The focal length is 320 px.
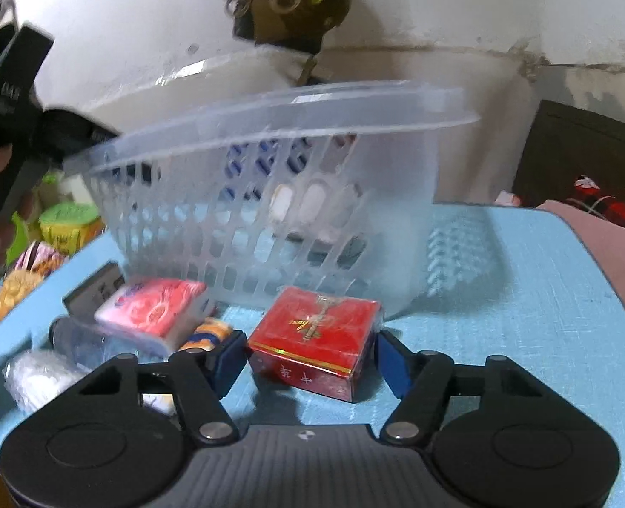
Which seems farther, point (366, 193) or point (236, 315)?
point (236, 315)

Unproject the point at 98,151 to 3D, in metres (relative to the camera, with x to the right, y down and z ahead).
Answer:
(-0.134, -0.065, 0.159)

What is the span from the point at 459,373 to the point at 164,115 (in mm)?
1039

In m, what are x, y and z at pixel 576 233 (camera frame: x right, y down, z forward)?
(0.267, -0.023, 0.239)

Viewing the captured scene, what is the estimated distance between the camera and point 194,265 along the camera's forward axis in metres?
0.20

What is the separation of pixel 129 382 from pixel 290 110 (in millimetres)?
113

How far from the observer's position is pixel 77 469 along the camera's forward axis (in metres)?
0.03

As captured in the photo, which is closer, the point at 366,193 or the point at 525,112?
the point at 366,193

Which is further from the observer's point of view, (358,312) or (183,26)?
(183,26)

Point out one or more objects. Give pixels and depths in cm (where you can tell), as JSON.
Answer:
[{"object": "basket", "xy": [273, 105], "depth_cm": 12.2}, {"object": "pink tissue pack", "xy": [153, 314], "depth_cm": 17.4}, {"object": "table", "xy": [507, 318], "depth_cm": 17.0}, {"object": "red box", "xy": [315, 344], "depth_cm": 12.8}, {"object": "orange-blue packet", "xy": [209, 331], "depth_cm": 17.6}, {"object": "clear bottle", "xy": [81, 340]}]

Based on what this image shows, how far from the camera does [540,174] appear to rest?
2.771 feet

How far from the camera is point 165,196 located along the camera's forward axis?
174 millimetres

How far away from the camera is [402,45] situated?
31.32 inches

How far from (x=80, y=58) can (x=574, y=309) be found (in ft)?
4.31

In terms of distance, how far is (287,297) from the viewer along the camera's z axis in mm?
151

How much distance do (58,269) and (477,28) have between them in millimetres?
1239

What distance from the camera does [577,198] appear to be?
63.1 centimetres

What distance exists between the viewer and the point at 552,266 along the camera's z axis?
0.20m
